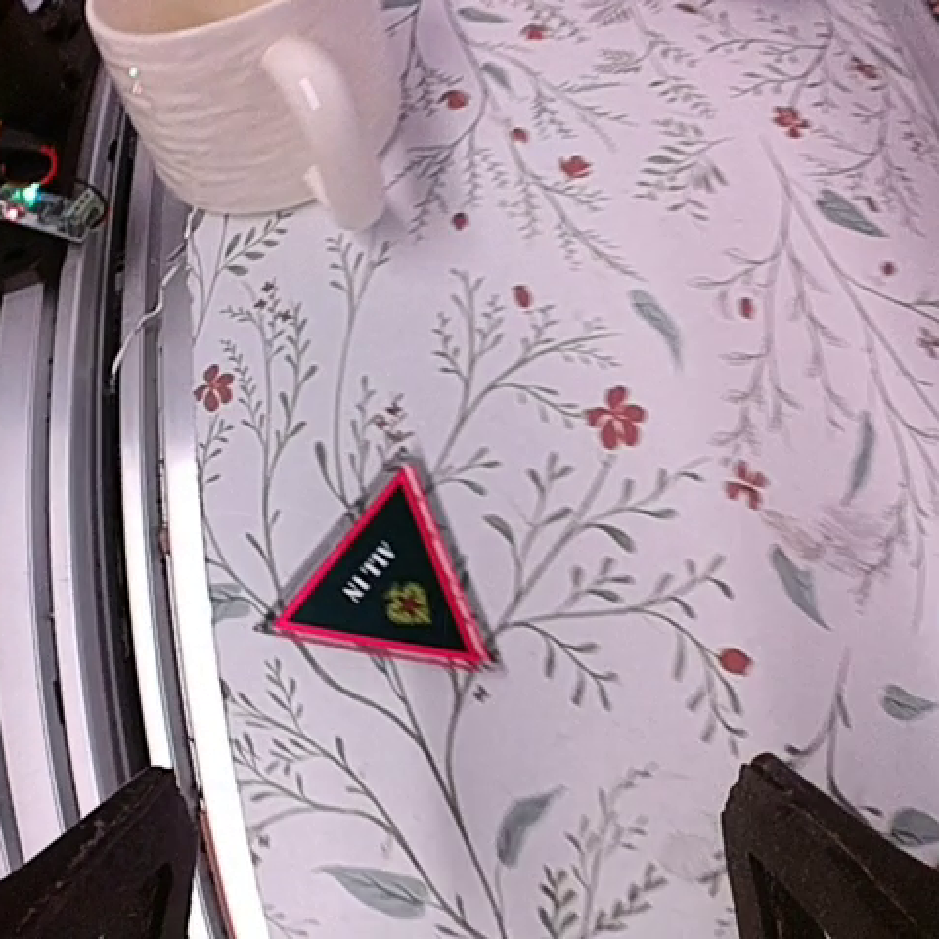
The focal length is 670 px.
How far is the triangular marker from me, looking through this camera? Answer: 187 millimeters.
Is the gripper's aim off the triangular marker by no more than 20 millimeters? Reply YES or NO. Answer: NO.
